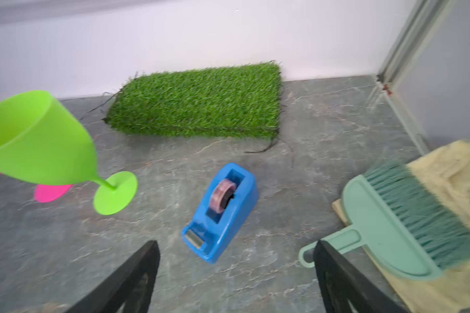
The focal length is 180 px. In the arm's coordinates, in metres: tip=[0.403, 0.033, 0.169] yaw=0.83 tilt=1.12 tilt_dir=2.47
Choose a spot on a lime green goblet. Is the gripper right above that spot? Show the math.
Lime green goblet: at (39, 147)
Spot straight below the gripper: (253, 277)
Offset right in the picture ~ -0.193 m
Offset up in the picture ~ 0.088 m
Picture right, in the arm's axes = (cos(yaw), sin(yaw)) = (cos(0.83), sin(0.83)) = (0.675, 0.738)
Picture up, in the arm's axes = (-sin(yaw), cos(yaw)) = (-0.738, 0.675)
Move = offset right * picture right + offset up * picture up = -0.193 * (0.675, 0.738) + 0.088 * (-0.738, 0.675) = (-0.195, -0.083) m
Goal = tip + move = (0.403, 0.033) + (-0.195, -0.083) = (0.208, -0.050) m
Distance to move = sqrt((-0.195)**2 + (-0.083)**2) = 0.212 m
Lined up (within 0.02 m)? 0.212 >= 0.02, so no
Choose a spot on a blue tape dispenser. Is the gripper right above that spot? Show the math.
Blue tape dispenser: at (231, 197)
Spot straight below the gripper: (253, 277)
Offset right in the picture ~ -0.021 m
Offset up in the picture ~ 0.077 m
Picture right, in the arm's axes = (cos(yaw), sin(yaw)) = (cos(0.83), sin(0.83)) = (0.675, 0.738)
Picture up, in the arm's axes = (-sin(yaw), cos(yaw)) = (-0.738, 0.675)
Move = offset right * picture right + offset up * picture up = -0.021 * (0.675, 0.738) + 0.077 * (-0.738, 0.675) = (-0.071, 0.036) m
Goal = tip + move = (0.403, 0.033) + (-0.071, 0.036) = (0.332, 0.069) m
Distance to move = sqrt((-0.071)**2 + 0.036**2) = 0.080 m
Lined up (within 0.02 m)? 0.080 >= 0.02, so no
